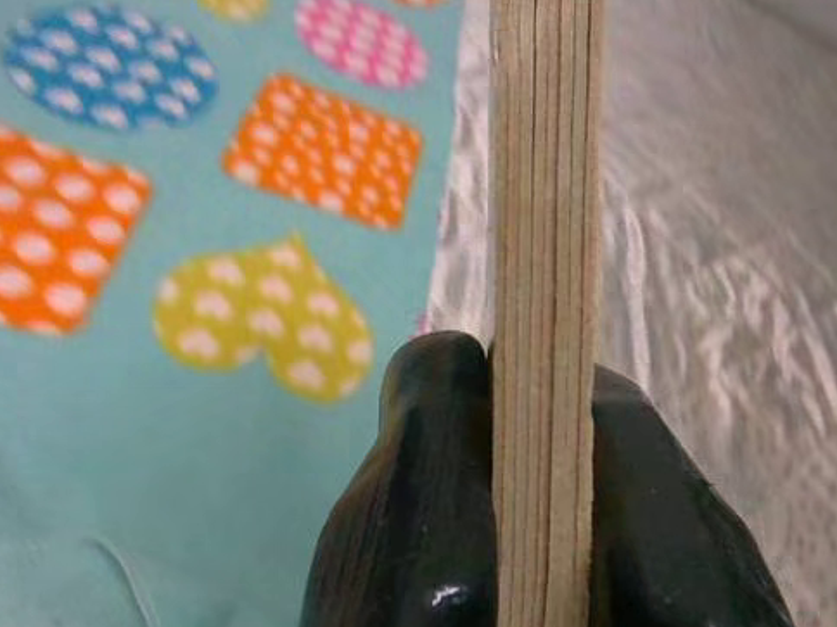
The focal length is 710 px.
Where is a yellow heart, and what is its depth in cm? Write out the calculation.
Position in the image: (227, 304)
Edge pixels: (165, 280), (371, 335)
Span in pixels = √((371 - 165)² + (335 - 280)²) = 213 px
True span ≈ 12.7 cm
Distance from the camera = focal length × true span / span in pixels = 710 × 12.7 / 213 = 42.3 cm
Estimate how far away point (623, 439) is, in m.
0.072
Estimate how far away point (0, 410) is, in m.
0.332
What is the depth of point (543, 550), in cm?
6.5
